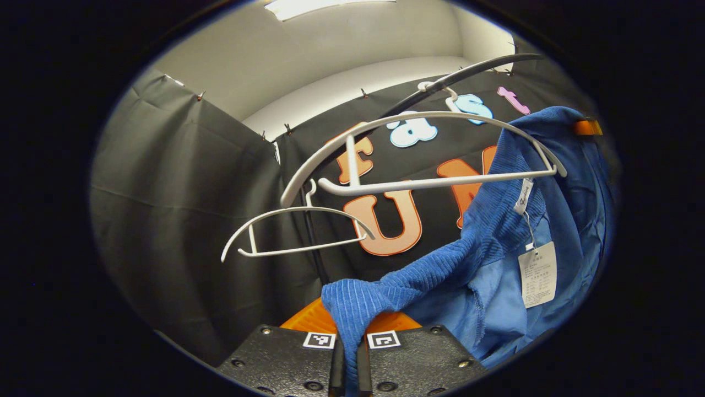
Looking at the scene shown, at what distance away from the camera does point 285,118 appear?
173.1 centimetres

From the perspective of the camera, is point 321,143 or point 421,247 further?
point 321,143

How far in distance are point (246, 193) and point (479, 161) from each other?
1007 millimetres

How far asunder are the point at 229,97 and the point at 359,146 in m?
1.93

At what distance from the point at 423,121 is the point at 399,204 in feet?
1.55

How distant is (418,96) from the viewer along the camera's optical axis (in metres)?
0.20

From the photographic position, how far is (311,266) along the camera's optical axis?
79.4 cm

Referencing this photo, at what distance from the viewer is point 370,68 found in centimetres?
155.6

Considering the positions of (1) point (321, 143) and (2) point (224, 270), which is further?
(1) point (321, 143)

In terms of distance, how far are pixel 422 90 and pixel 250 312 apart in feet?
2.39

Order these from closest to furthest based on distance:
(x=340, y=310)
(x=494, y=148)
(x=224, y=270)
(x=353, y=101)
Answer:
(x=340, y=310) → (x=224, y=270) → (x=494, y=148) → (x=353, y=101)

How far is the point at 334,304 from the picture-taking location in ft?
0.31

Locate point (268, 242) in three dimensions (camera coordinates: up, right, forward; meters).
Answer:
(-0.192, -0.336, 0.639)

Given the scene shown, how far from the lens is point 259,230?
622 mm

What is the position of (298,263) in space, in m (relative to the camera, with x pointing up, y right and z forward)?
(-0.325, -0.242, 0.726)

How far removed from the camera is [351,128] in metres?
0.85

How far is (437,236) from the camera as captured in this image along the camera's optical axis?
2.103 feet
